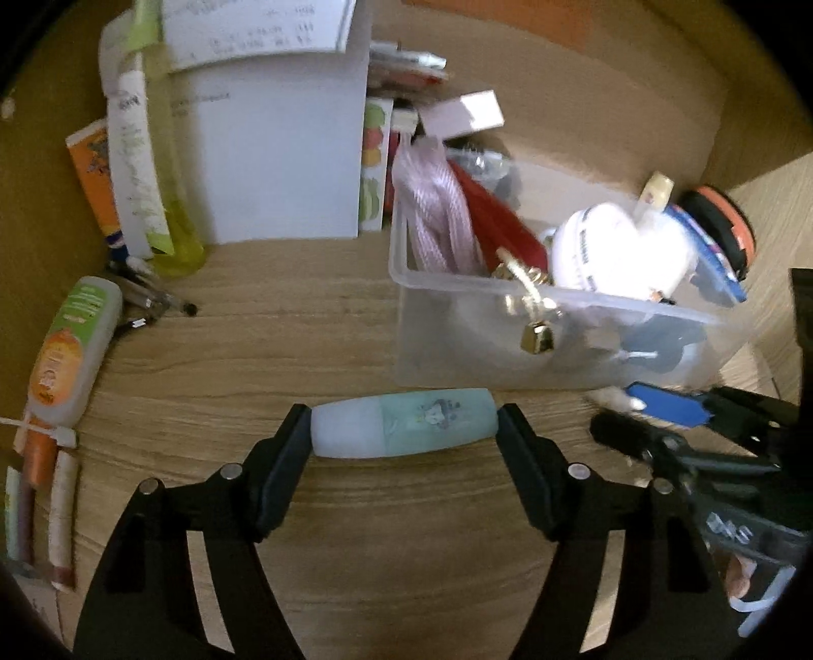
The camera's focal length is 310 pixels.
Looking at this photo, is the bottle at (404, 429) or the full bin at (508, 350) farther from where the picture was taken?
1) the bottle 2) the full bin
2
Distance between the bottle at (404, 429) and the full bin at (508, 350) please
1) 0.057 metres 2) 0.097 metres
1
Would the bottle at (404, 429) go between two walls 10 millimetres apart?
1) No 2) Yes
1
